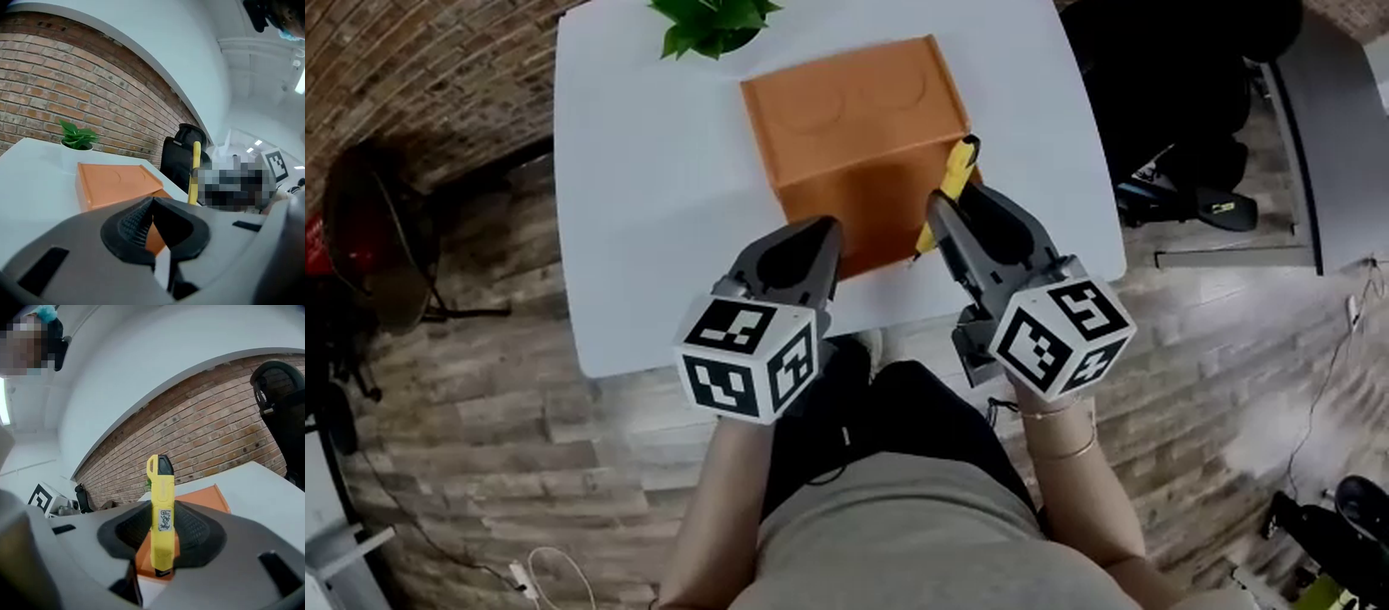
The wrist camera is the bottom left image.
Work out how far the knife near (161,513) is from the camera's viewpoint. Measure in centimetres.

10.4

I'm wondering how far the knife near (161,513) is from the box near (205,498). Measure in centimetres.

19.6

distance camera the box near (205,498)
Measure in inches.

8.9

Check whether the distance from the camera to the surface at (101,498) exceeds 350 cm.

No.

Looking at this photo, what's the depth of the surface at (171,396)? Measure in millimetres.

614

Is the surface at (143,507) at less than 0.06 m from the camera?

No.

